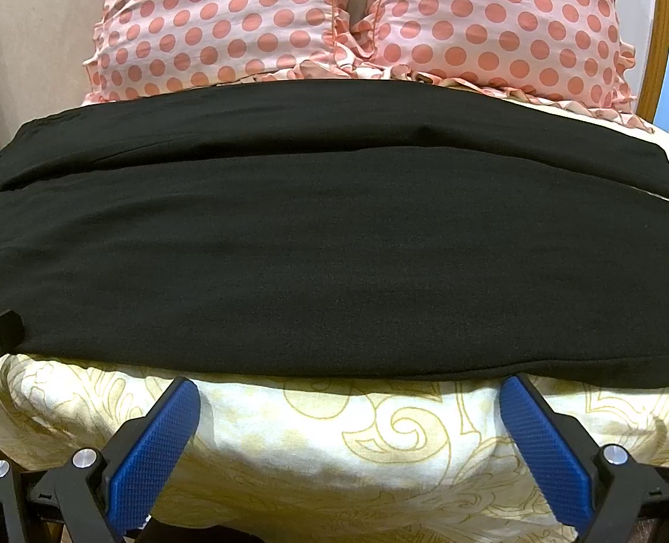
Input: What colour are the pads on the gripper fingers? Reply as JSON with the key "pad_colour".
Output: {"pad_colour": "blue"}
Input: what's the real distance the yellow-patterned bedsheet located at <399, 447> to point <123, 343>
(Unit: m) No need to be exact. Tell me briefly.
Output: Straight line: 0.10 metres.
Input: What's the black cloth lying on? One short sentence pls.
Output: The black cloth is lying on a bed.
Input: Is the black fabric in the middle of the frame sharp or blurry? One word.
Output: Sharp
